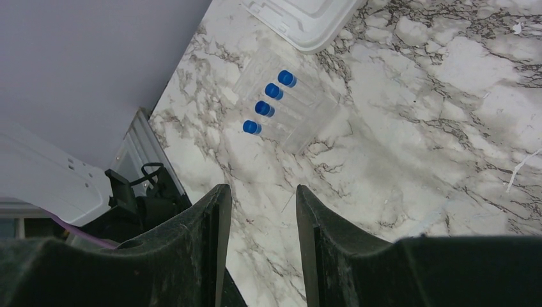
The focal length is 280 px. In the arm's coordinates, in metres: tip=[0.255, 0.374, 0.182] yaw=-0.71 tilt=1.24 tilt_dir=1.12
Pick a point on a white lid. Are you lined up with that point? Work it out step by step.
White lid: at (307, 22)
Spot straight below the gripper: (371, 209)
Offset right in the image ≈ -0.045 m
Offset up in the image ≈ 0.233 m
Image right, in the arm's axes = (cos(yaw), sin(yaw)) = (cos(-0.71), sin(-0.71)) = (0.758, -0.652)
Image up, in the arm's axes = (-sin(yaw), cos(yaw)) = (0.652, 0.758)
Move = offset right * image right + offset up * image up = -0.045 * (0.758, -0.652) + 0.233 * (0.652, 0.758) = (0.118, 0.206) m
Goal = tip + move = (0.255, 0.374) + (0.118, 0.206) = (0.373, 0.580) m
Distance to move = sqrt(0.118^2 + 0.206^2) = 0.237 m
Lined up (within 0.02 m)? 0.237 >= 0.02, so no
